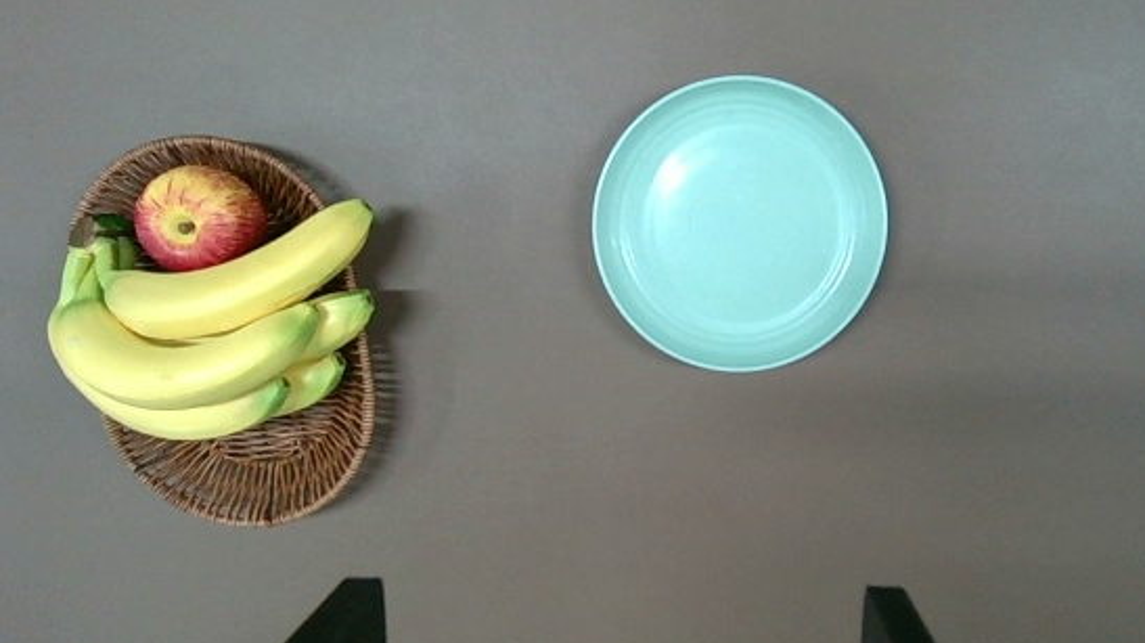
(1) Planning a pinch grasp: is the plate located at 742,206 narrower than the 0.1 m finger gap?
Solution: No
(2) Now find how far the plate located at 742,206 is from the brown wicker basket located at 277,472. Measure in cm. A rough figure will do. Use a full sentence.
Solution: The straight-line distance between the brown wicker basket located at 277,472 and the plate located at 742,206 is 40 cm.
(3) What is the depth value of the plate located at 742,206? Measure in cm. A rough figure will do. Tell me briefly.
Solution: The plate located at 742,206 sits 56 cm from the camera.
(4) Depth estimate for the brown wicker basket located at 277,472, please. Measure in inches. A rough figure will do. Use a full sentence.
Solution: Relative to the camera, the brown wicker basket located at 277,472 sits at a depth of 24 in.
